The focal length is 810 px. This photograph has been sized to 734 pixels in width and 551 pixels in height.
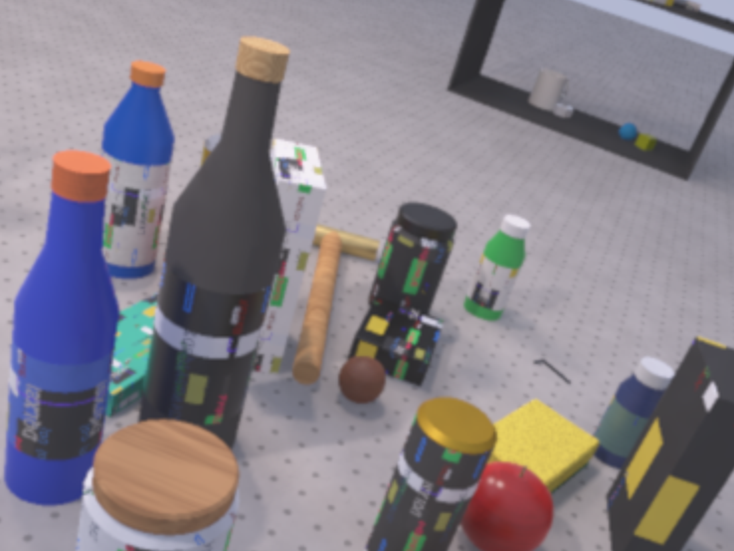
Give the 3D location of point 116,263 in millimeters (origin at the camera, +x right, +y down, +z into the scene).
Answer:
(-243, -11, 782)

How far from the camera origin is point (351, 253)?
96.6cm

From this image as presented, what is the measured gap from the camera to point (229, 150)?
1.649 ft

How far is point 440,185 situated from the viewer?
1288 millimetres

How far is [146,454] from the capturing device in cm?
41.4

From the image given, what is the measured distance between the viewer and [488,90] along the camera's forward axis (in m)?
1.964

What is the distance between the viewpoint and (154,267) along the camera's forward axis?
0.816 m

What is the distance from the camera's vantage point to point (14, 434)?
50.0 centimetres

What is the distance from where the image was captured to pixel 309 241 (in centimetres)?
65.9

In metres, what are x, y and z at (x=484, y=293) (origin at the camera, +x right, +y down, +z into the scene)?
(0.132, 0.020, 0.910)

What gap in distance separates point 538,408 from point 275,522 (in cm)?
28.6

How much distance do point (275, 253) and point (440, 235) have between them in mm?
308

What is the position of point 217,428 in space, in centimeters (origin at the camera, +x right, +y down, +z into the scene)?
(-10.9, 11.2, 58.1)

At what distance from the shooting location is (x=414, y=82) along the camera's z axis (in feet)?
6.109
